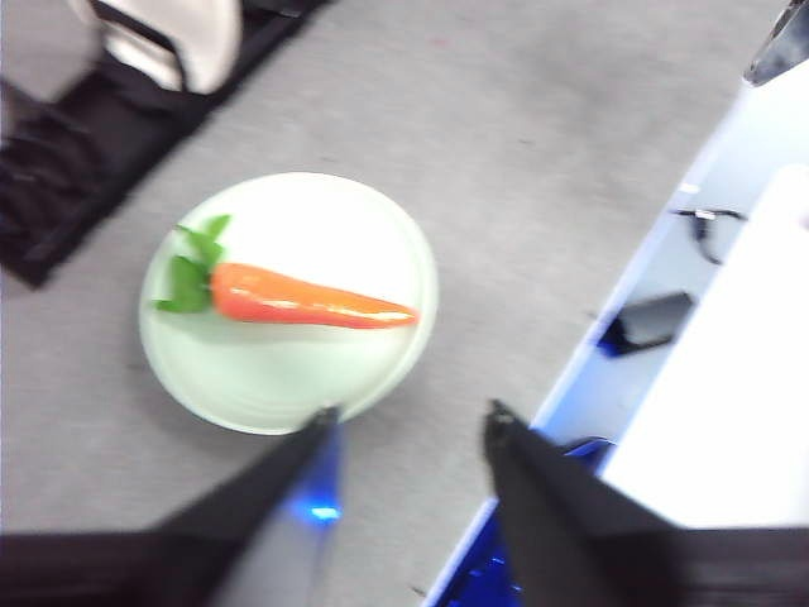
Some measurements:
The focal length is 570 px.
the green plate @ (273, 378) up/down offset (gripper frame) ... Down 0.120 meters.
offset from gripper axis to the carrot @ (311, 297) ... Left 0.072 meters / down 0.066 meters.
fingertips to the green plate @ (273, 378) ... 0.293 meters.
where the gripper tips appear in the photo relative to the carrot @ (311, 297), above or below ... Below.
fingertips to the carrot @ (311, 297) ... 0.285 meters.
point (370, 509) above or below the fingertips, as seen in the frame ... Below.
